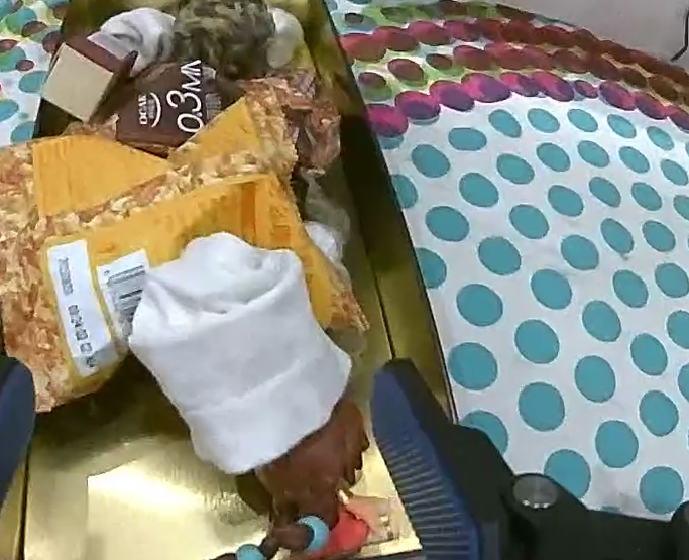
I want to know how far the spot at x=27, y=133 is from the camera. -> Roughly 318 mm
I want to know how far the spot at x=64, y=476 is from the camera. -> Roughly 217 mm
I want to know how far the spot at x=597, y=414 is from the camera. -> Roughly 277 mm
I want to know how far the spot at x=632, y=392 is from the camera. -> Roughly 287 mm
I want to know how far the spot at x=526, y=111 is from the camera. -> Roughly 398 mm
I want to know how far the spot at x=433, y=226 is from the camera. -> Roughly 327 mm
